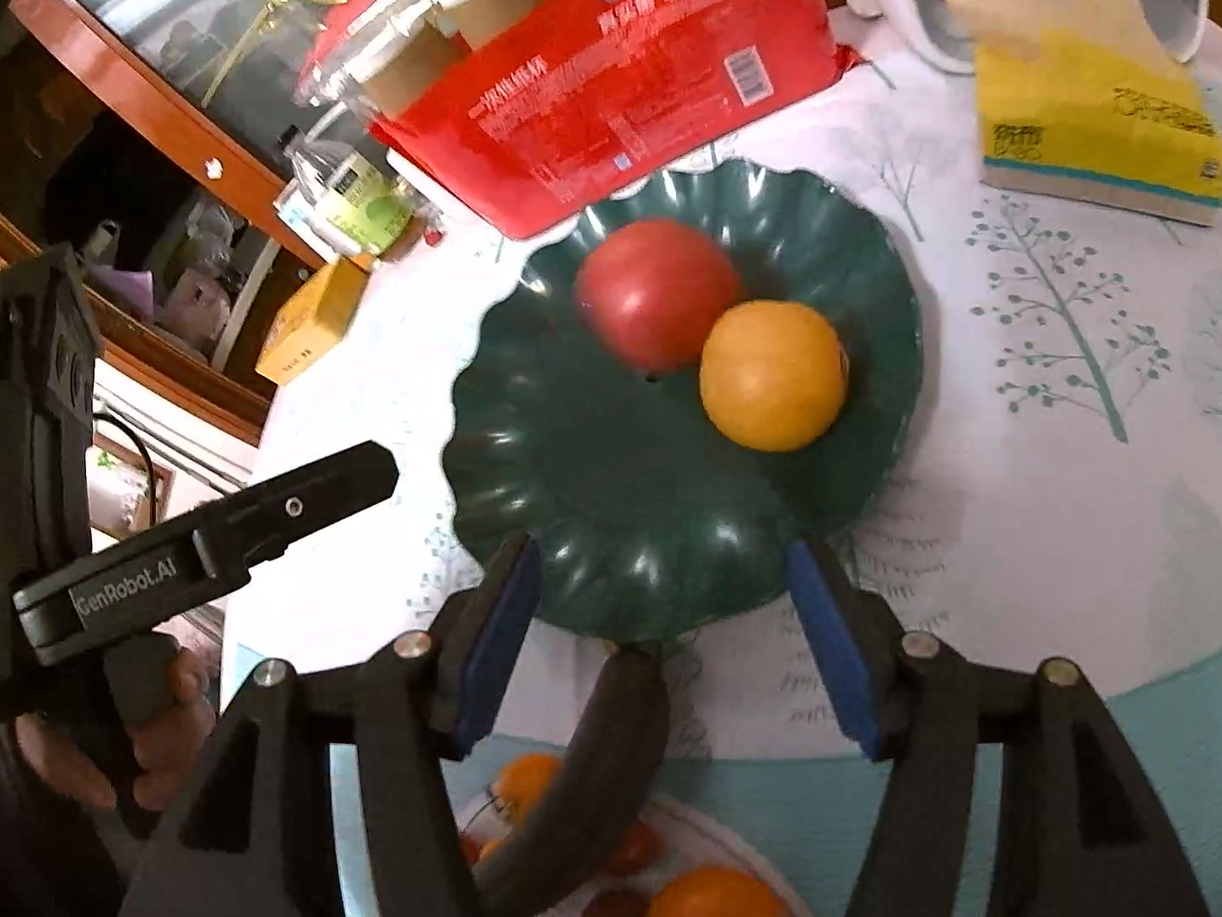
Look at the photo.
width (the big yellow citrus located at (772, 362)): 5.3 centimeters
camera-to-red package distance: 24.9 centimeters
